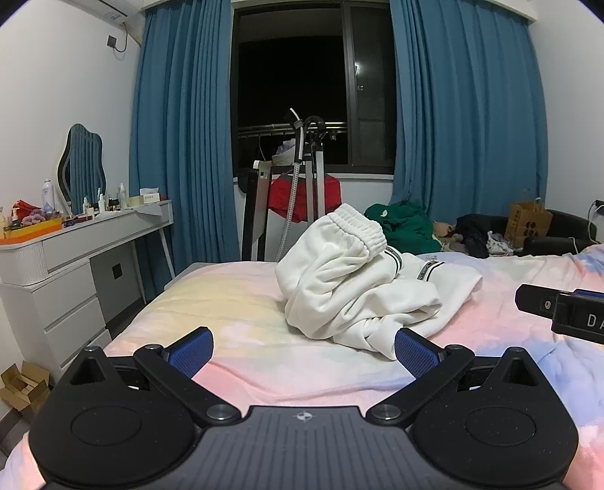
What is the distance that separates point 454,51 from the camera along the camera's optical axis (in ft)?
4.55

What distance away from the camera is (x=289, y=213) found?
128.7cm

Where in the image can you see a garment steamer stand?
[310,181]

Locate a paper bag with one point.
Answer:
(529, 222)

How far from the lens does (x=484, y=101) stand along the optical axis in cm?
150.2

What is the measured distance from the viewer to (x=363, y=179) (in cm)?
182.9

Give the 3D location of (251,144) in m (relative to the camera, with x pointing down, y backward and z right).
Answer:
(-0.908, -2.079, -0.429)

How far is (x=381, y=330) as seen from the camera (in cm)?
36.1

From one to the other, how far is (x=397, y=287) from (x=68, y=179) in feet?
5.71

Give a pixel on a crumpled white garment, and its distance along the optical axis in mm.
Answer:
(359, 287), 392 mm

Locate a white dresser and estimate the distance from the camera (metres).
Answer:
(76, 271), 0.913 metres

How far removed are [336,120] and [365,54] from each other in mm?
592

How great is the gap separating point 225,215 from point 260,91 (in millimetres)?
1019

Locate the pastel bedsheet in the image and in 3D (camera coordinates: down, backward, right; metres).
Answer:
(234, 302), at (0.078, -0.505, -0.130)

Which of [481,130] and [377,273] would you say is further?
[481,130]

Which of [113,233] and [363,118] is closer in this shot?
[113,233]

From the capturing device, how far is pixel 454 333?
0.41 meters

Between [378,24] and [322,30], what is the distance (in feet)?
1.45

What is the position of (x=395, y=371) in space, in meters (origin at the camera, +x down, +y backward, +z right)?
(0.148, -0.342, 0.119)

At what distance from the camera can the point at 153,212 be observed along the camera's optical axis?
4.975 ft

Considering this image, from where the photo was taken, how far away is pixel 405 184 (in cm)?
165.8
